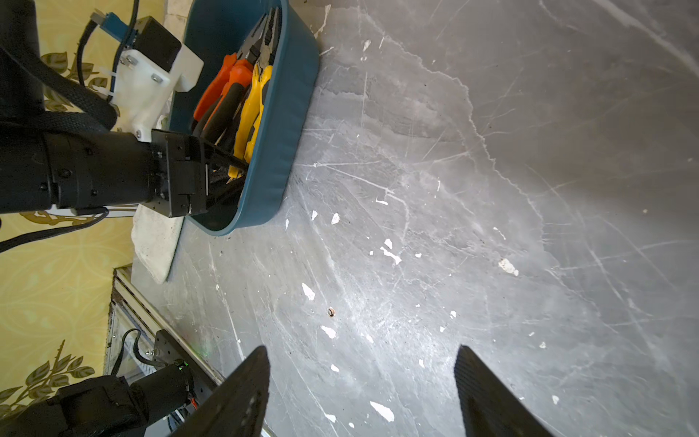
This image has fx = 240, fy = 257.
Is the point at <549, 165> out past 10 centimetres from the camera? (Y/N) Y
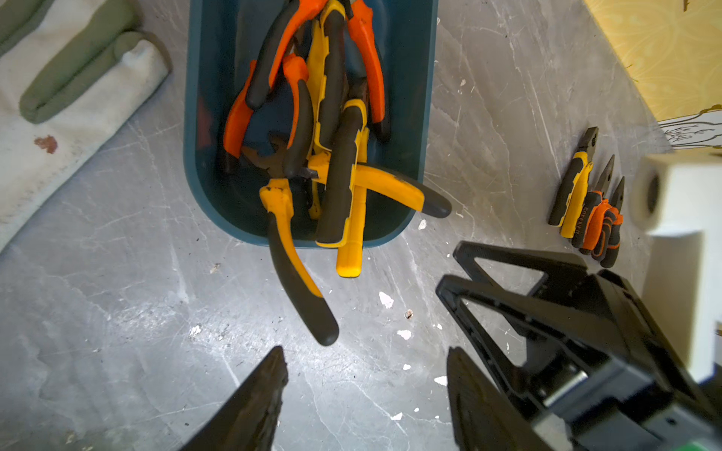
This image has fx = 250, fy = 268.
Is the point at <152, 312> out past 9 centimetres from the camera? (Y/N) Y
